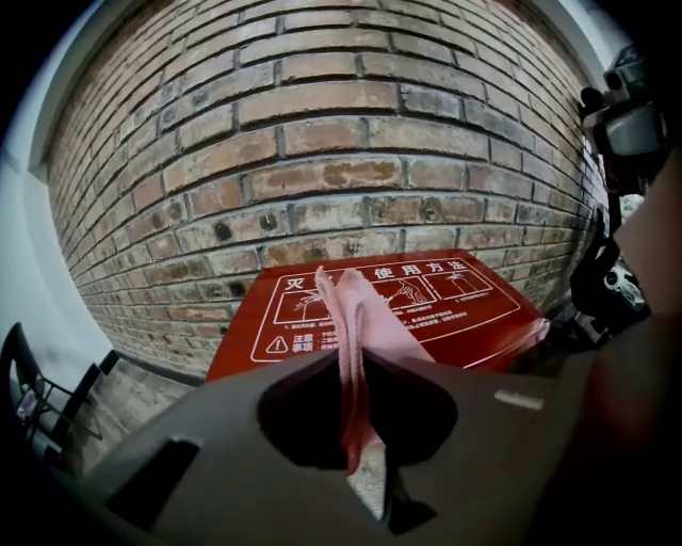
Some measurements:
- Along the viewing direction, how far away is the box at 469,310 (inches)?
- 5.4 in
- Tell me the distance from the camera to the spot at 370,217. Measure in inches.
- 9.8 in
- Give the 3D distance separating the spot at 379,209 and the spot at 384,127. Measure in inches.
- 5.0 in
- distance from camera to the spot at 411,166 (inches)?
- 8.4 in
